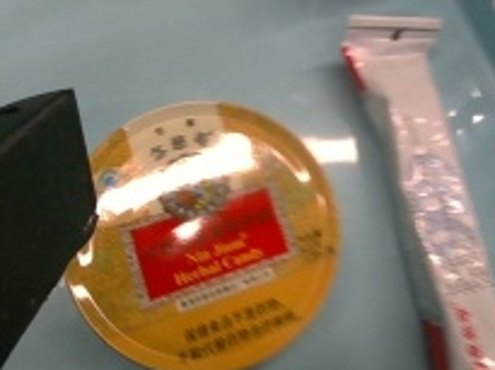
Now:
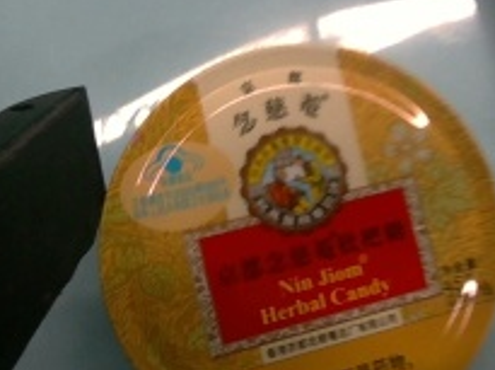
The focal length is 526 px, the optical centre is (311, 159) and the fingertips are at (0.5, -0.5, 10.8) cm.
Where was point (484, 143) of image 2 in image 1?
[320, 157]
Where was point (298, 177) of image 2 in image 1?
[195, 185]
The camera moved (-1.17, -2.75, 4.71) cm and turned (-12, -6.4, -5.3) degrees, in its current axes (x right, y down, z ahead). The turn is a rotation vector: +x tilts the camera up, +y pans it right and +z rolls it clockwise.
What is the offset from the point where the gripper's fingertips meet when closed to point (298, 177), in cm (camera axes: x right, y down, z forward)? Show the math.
Same point in image 1: (195, 185)
Lens distortion: small
With the camera's turn undone = (195, 185) rotated by (12, 6.4, 5.3) degrees = (258, 67)
Disparity in y = 67 - 177 = -110 px
Pixels from centre = 67 - 159 = -92 px
Depth = (focal length * move down - pixels from centre * move ahead) / disparity = (526 * (-2.75) - (-92) * 4.71) / (-110) = (-1446.5 - (-433.32)) / (-110) = -1013.18 / (-110) = 9.2 cm
Right of the camera = (x - centre x) * depth / focal length = (298 - 311) * 9.2 / 526 = -0.2 cm
Down from the camera = (y - centre y) * depth / focal length = (177 - 159) * 9.2 / 526 = 0.3 cm
Offset = (right, down, depth) - fingertips = (-0.2, 0.3, 9.2) - (0.5, -0.5, 10.8) = (-0.7, 0.8, -1.6) cm
Between the fingers? yes
